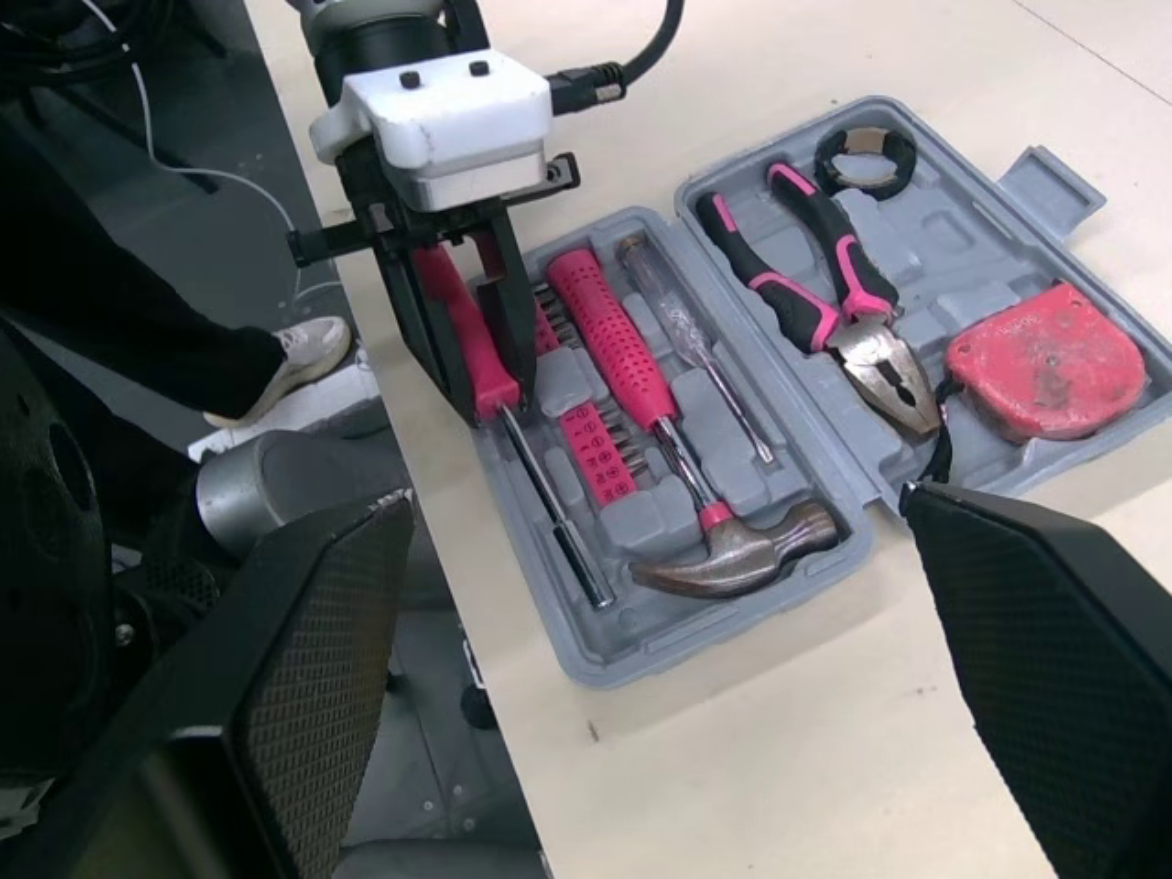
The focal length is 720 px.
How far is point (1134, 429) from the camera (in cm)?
24.6
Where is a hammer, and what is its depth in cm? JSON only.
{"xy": [746, 559], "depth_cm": 25.3}
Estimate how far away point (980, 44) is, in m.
0.372
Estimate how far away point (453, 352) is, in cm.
26.3
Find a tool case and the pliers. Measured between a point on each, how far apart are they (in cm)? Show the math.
Tool case: at (971, 246), depth ≈ 30.0 cm
Pliers: at (876, 358), depth ≈ 28.0 cm
Offset across the image ≈ 6.9 cm
Depth offset = 30.0 - 28.0 = 2.0 cm
Distance = √(offset across the image² + depth offset²) = √(6.9² + 2.0²) = 7.2 cm
